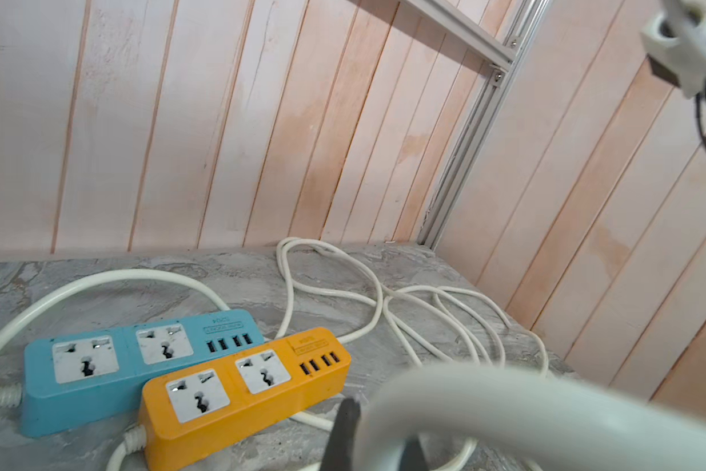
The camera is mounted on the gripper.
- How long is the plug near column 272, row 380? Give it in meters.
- approximately 0.157 m
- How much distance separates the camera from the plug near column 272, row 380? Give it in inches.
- approximately 11.7 in
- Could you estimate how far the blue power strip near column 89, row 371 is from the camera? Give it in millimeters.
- approximately 259 mm
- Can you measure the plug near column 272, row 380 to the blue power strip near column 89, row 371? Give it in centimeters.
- approximately 12.1 cm
